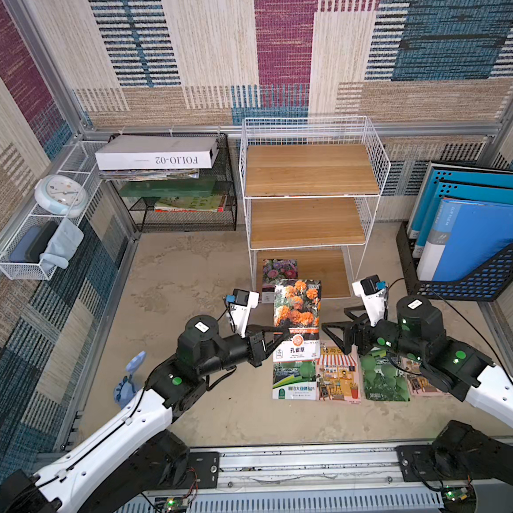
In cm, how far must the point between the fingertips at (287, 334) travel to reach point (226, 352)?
14.4
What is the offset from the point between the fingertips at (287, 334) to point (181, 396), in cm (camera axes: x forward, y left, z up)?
-16.1, 17.8, -6.6
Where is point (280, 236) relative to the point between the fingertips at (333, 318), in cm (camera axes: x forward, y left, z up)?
13.5, 11.7, 19.0
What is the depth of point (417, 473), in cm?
73.8
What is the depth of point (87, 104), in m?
0.90
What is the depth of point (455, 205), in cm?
84.6
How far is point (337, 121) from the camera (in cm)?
95.5
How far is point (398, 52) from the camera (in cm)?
81.7
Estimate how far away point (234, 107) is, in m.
0.92
